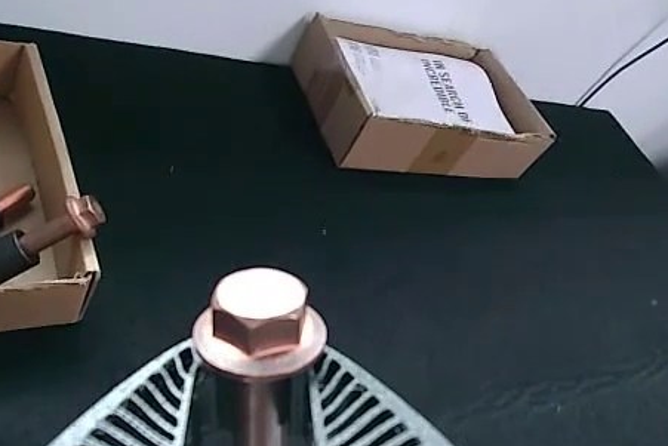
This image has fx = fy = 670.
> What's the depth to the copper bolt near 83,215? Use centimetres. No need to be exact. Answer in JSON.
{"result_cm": 28}
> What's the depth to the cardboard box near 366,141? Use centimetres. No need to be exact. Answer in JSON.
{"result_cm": 45}
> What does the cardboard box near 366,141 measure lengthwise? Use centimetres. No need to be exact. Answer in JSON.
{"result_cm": 20}
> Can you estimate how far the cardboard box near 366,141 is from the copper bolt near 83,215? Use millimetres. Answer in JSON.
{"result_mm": 218}
